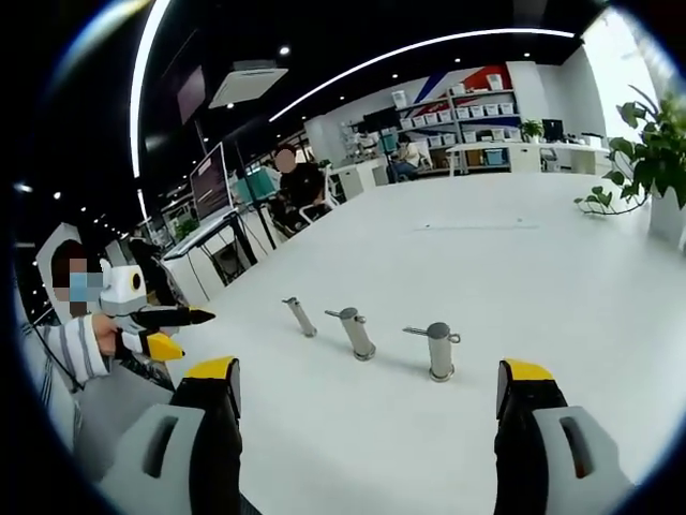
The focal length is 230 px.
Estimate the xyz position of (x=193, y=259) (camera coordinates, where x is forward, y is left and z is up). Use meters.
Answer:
(1.596, 1.424, 0.032)

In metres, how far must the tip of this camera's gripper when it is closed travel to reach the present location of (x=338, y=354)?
0.151

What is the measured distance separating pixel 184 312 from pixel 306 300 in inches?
8.51

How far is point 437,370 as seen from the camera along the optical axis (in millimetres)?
189

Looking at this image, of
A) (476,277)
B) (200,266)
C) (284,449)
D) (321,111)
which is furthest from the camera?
(321,111)

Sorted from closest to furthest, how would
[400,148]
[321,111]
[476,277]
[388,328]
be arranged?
[388,328] → [476,277] → [400,148] → [321,111]

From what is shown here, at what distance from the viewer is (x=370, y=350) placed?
9.69 inches

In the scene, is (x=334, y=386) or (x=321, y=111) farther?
(x=321, y=111)

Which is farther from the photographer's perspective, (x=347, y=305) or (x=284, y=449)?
(x=347, y=305)

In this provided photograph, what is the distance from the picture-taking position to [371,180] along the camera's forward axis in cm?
360.1

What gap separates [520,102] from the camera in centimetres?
288.2

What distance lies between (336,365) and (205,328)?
1.149ft

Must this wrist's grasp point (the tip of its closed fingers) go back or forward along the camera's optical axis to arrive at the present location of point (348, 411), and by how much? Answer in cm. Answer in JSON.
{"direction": "forward", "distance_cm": 6.4}

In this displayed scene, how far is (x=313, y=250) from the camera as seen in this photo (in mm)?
605

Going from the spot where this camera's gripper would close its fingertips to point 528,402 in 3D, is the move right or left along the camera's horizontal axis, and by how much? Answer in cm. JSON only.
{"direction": "right", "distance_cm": 5.8}

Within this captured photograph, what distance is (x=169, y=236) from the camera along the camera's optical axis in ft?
11.050

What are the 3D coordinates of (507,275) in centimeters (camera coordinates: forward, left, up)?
(28.4, -22.2, -1.8)

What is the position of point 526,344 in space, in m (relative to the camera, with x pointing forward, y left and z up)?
(0.181, -0.180, -0.087)

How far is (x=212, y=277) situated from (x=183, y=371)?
1734mm

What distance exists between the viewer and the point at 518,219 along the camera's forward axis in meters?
0.417

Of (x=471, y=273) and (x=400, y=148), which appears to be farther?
(x=400, y=148)

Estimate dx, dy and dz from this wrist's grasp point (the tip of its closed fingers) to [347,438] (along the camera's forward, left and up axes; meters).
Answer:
(0.037, 0.013, -0.099)

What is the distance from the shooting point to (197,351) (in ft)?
1.108

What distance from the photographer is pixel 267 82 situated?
2.270m

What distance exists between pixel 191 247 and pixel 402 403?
2.152 ft

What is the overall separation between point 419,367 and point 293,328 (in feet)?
0.671

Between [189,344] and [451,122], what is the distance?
5.528m
